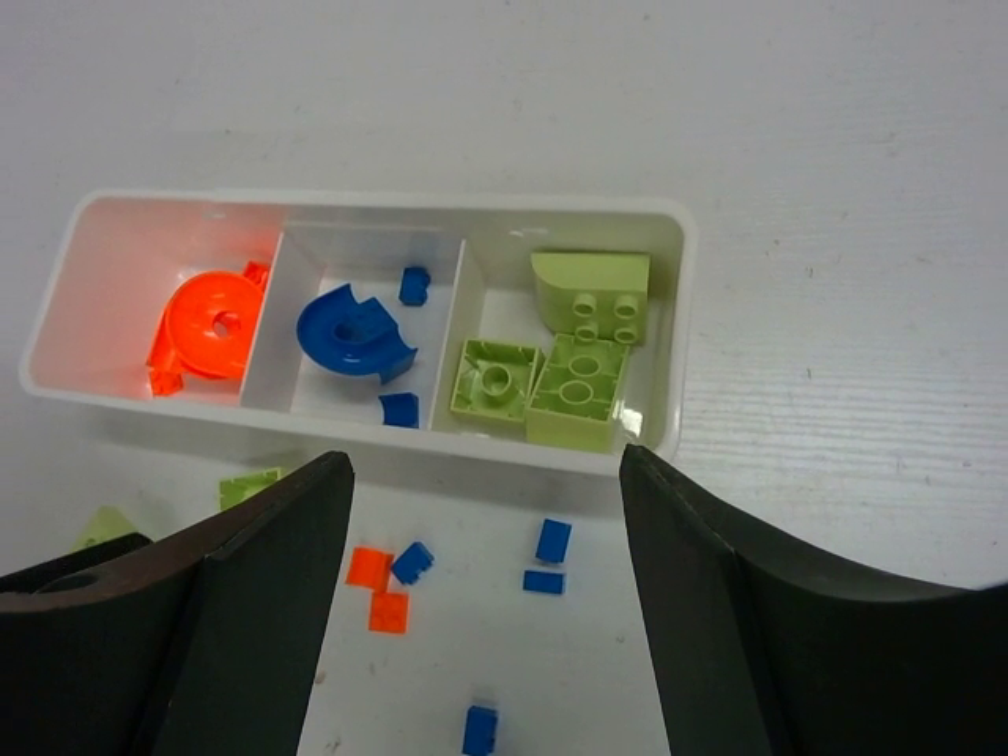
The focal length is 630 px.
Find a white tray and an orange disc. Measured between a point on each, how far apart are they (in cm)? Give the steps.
White tray: pixel (134, 244), depth ≈ 30.6 cm
Orange disc: pixel (211, 314), depth ≈ 28.5 cm
Difference across the image ≈ 6.1 cm
Depth difference = 30.6 - 28.5 = 2.1 cm
Straight-line distance = sqrt(difference across the image^2 + depth difference^2) = sqrt(6.1^2 + 2.1^2) = 6.5 cm
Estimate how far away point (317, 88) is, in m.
0.35
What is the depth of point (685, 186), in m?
0.28
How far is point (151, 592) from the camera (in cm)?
6.8
